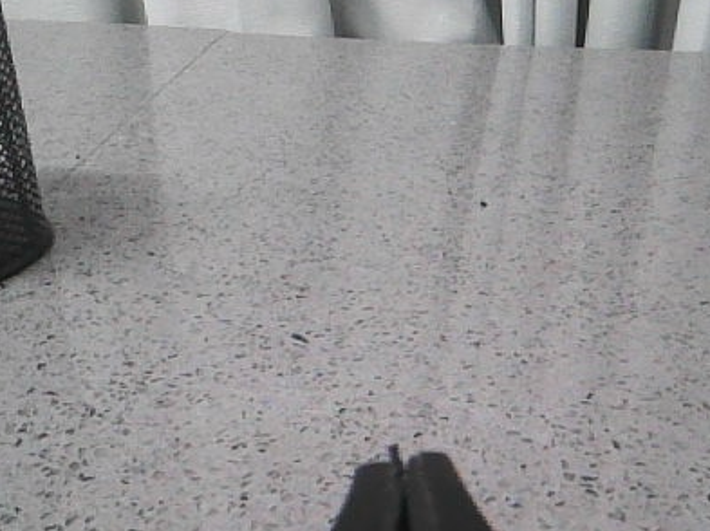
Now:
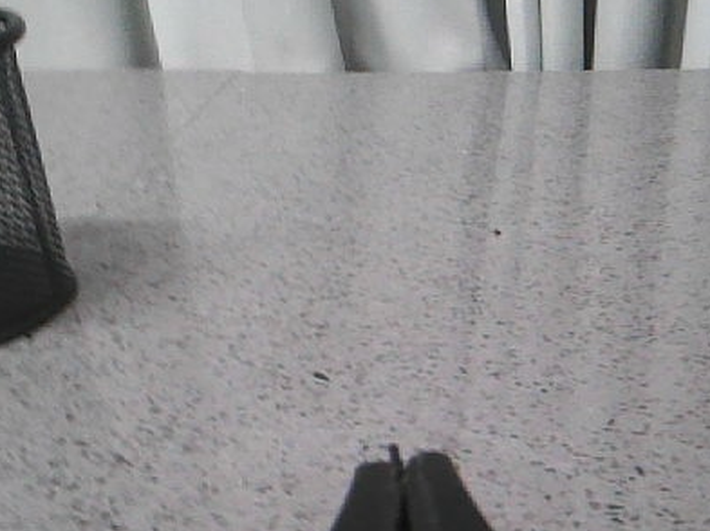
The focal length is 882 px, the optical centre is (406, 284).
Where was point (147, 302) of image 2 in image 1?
[124, 256]
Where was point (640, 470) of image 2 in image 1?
[616, 444]
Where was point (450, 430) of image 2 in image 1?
[428, 397]
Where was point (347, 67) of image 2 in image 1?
[337, 33]
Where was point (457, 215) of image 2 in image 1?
[444, 185]
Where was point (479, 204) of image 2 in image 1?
[466, 175]
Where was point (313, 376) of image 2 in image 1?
[292, 337]
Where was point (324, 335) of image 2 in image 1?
[304, 297]
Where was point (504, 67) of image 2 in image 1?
[496, 41]
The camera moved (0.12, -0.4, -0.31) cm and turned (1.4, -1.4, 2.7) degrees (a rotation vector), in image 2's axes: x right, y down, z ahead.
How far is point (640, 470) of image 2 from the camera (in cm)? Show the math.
Same point in image 1: (616, 444)
Lens distortion: small
Corrected for the turn = (616, 444) rotated by (-1.4, 1.4, -2.7) degrees = (648, 457)
Shift in y = 457 − 470 = -13 px
Pixels from centre = 457 − 284 = 173 px
Depth = (focal length × move down − pixels from centre × move ahead) / shift = (882 × (-0.4) − 173 × (-0.31)) / (-13) = (-352.8 − (-53.63)) / (-13) = -299.17 / (-13) = 23.0 cm
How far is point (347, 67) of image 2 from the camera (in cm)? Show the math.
Same point in image 1: (337, 33)
Lens distortion: small
Corrected for the turn = (337, 33) rotated by (-1.4, 1.4, -2.7) degrees = (348, 60)
Shift in y = 60 − 67 = -7 px, too small to triangulate
Depth by eye ≈ 64.1 cm
